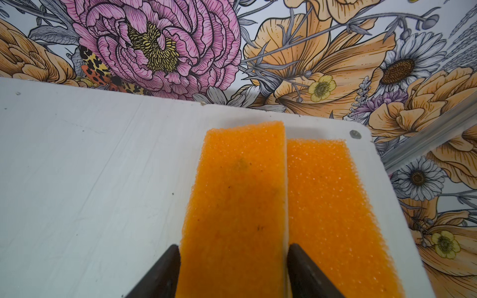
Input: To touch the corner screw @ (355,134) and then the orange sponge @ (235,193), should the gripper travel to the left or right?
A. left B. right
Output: A
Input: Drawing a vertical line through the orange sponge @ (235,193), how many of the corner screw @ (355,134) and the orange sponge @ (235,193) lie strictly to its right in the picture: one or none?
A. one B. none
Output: A
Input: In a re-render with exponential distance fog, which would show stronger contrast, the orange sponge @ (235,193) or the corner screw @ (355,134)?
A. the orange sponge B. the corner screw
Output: A
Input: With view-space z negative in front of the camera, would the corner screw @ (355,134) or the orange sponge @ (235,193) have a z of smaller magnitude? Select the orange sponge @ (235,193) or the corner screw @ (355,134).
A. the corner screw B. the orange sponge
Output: B
